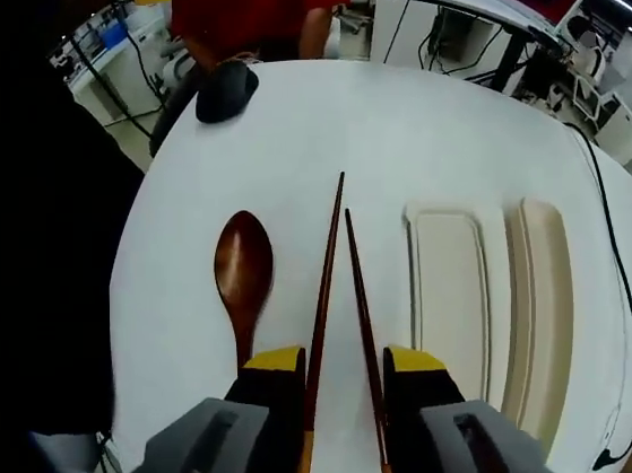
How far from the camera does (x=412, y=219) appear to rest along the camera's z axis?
15.1 centimetres

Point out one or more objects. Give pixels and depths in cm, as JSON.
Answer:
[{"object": "table", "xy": [439, 137], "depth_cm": 18.0}]

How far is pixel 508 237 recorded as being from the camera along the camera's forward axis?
0.139m

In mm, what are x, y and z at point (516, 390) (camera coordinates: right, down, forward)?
(130, 103, 91)

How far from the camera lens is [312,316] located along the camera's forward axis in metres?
0.136

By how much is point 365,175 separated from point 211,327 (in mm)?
151

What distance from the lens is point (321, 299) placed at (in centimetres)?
13.9

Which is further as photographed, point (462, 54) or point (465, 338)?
point (462, 54)

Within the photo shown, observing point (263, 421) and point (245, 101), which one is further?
point (245, 101)

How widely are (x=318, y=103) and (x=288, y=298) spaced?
0.180 metres

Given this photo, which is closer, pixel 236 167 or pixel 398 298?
pixel 398 298

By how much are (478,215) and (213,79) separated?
28.3 centimetres

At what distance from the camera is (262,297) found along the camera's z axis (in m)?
0.136

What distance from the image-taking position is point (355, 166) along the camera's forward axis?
0.173m

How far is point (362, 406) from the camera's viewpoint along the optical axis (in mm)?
112

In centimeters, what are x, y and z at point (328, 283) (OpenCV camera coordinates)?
(0.7, 2.9, 14.3)

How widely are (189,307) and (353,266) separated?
0.377ft

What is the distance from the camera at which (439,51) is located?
4.657ft
